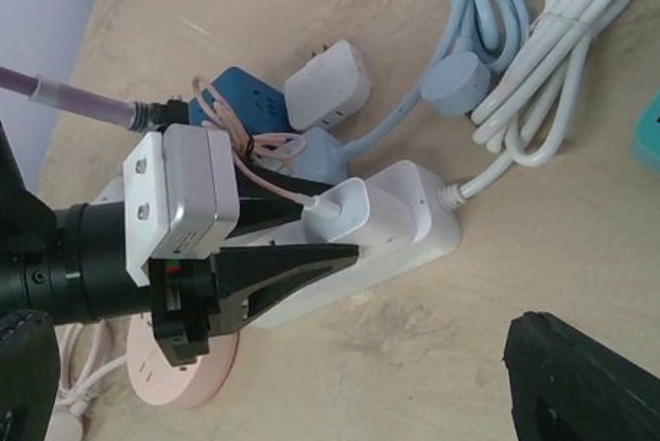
Query: Is the end effector offset to the left relative to the plug @ <342, 213>?
a: No
b: Yes
Result: b
Query: Which 3D move takes the strip @ <422, 223> to the plug @ <342, 213>, stated as camera left/right, up/down and forward/back distances?
a: right 4.4 cm, up 0.7 cm and back 1.6 cm
b: left 4.4 cm, up 0.7 cm and back 1.6 cm
Result: b
